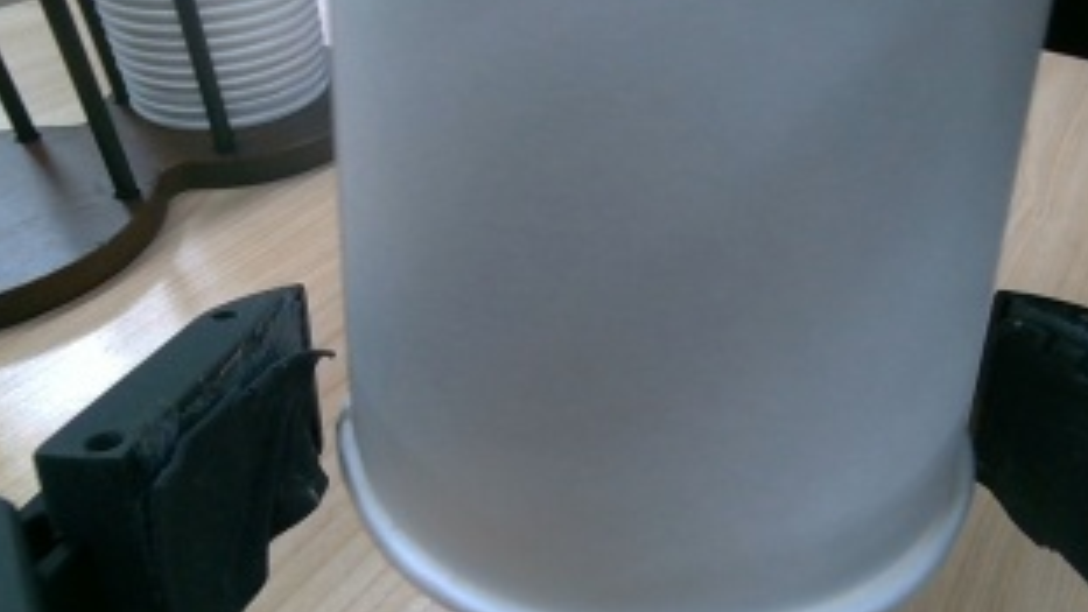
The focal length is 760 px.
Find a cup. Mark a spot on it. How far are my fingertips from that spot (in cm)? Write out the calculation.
Where the fingertips would meet: at (630, 365), depth ≈ 11.4 cm
Cup: at (662, 211), depth ≈ 5.4 cm
Forward = object depth - fingertip depth = 5.4 - 11.4 = -6.0 cm
Right of the fingertips ≈ -0.3 cm
Down from the fingertips ≈ -1.5 cm
Straight-line distance = √(forward² + right² + down²) = √((-6.0)² + (-0.3)² + (-1.5)²) = 6.2 cm
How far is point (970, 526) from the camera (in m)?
0.169
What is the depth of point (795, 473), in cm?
7.3
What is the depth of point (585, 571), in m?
0.071
